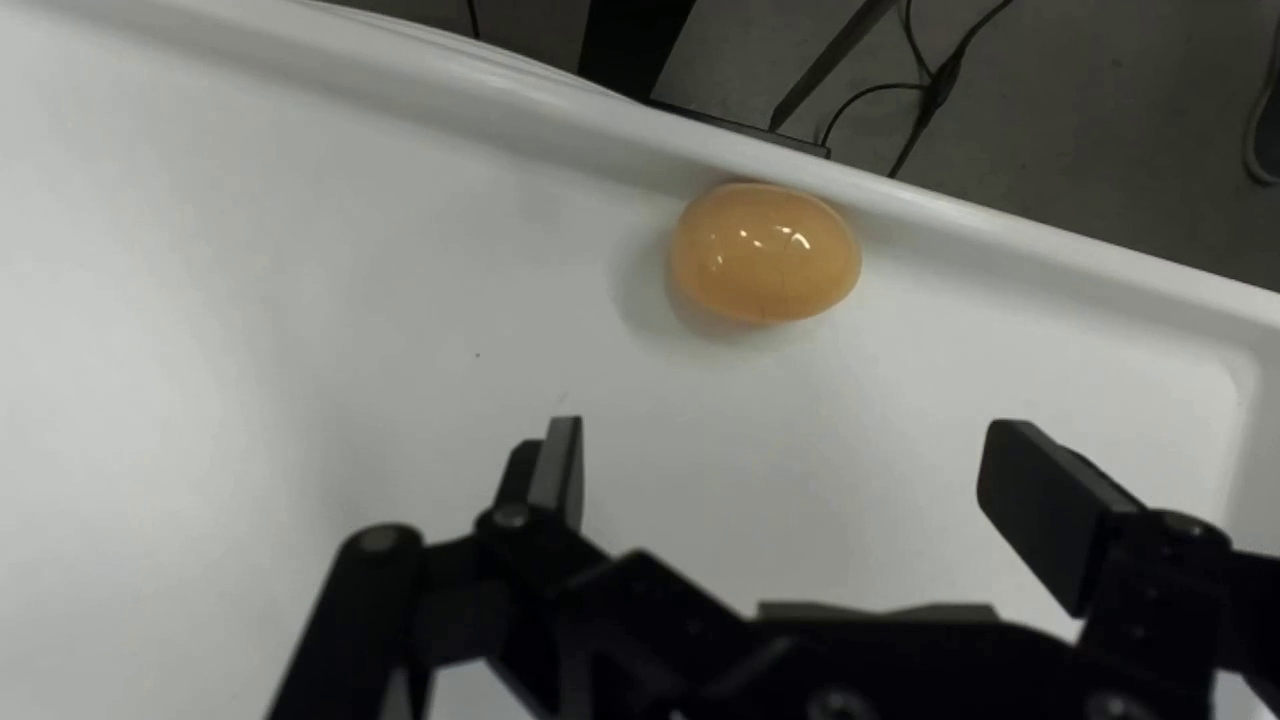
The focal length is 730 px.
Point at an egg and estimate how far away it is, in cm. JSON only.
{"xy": [768, 256], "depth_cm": 24.3}
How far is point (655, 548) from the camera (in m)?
0.28
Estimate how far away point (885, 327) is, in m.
0.29
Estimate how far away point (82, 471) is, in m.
0.25
